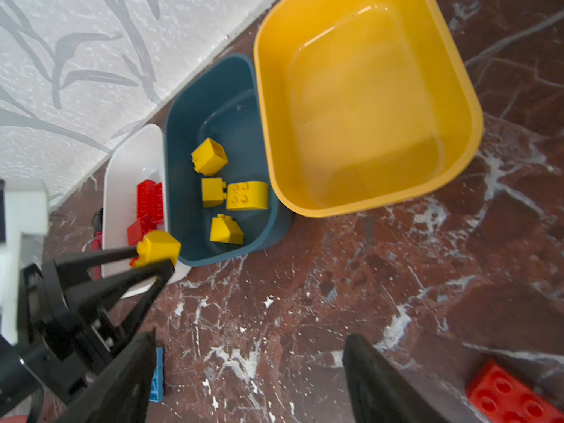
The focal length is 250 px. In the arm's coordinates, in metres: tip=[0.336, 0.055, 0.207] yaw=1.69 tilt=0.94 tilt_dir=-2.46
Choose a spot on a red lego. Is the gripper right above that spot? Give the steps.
Red lego: pixel (504, 400)
Spot straight below the gripper: (362, 303)
Offset right in the image ≈ 0.088 m
Offset up in the image ≈ -0.053 m
Image right, in the arm's axes = (cos(yaw), sin(yaw)) = (cos(1.69), sin(1.69)) = (-0.119, 0.993)
Image up, in the arm's axes = (-sin(yaw), cos(yaw)) = (-0.993, -0.119)
Move = offset right × image right + offset up × image up = 0.088 × (-0.119, 0.993) + (-0.053) × (-0.993, -0.119) = (0.042, 0.094) m
New position = tip + move = (0.336, 0.055) + (0.042, 0.094) = (0.378, 0.149) m
Length of the move = √(0.042² + 0.094²) = 0.103 m
Lined up (within 0.02 m)? 0.103 ≥ 0.02, so no
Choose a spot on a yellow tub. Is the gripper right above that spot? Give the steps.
Yellow tub: pixel (371, 113)
Spot straight below the gripper: (362, 303)
Offset right in the image ≈ 0.035 m
Offset up in the image ≈ 0.183 m
Image right, in the arm's axes = (cos(yaw), sin(yaw)) = (cos(1.69), sin(1.69)) = (-0.119, 0.993)
Image up, in the arm's axes = (-sin(yaw), cos(yaw)) = (-0.993, -0.119)
Move = offset right × image right + offset up × image up = 0.035 × (-0.119, 0.993) + 0.183 × (-0.993, -0.119) = (-0.186, 0.013) m
New position = tip + move = (0.336, 0.055) + (-0.186, 0.013) = (0.150, 0.068) m
Length of the move = √((-0.186)² + 0.013²) = 0.186 m
Lined up (within 0.02 m)? 0.186 ≥ 0.02, so no
